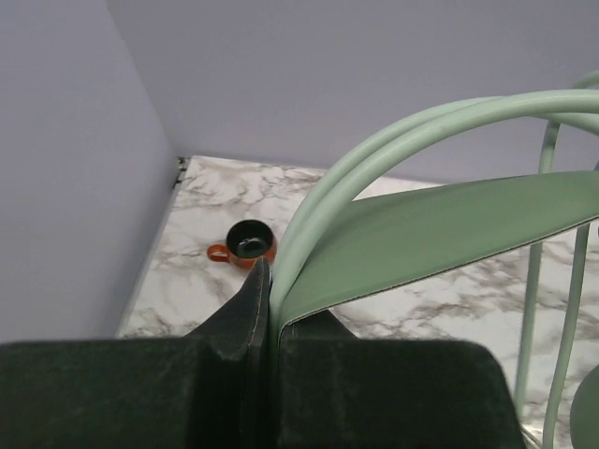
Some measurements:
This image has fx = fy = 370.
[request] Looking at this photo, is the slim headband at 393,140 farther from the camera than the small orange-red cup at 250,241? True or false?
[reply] False
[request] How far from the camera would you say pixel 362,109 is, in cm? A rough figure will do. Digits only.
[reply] 57
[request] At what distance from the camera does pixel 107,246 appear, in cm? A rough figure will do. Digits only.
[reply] 54
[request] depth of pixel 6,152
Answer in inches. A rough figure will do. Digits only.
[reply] 14
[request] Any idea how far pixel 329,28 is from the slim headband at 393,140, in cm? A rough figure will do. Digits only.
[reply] 44
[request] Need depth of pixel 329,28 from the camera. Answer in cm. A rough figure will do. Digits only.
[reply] 47
